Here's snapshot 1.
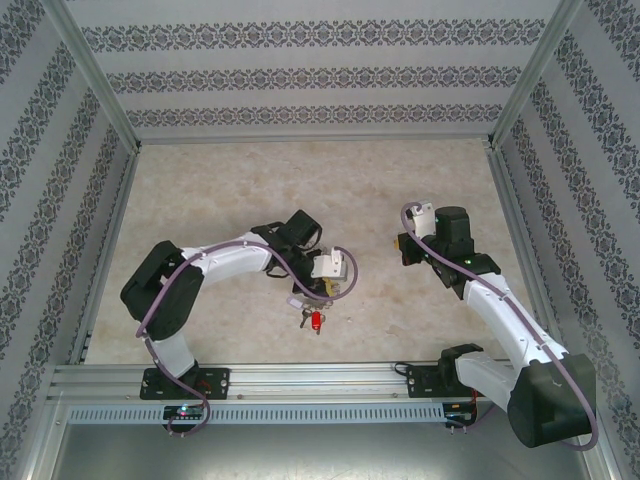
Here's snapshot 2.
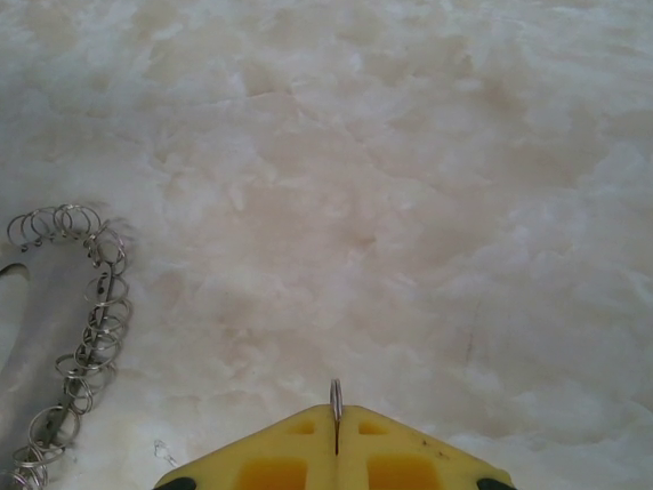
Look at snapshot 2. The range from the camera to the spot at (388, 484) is 7.2 cm.
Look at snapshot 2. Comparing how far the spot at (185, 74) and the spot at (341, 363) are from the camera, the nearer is the spot at (341, 363).
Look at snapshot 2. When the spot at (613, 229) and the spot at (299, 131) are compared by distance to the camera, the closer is the spot at (613, 229).
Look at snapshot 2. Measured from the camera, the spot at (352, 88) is 31.0 cm away.
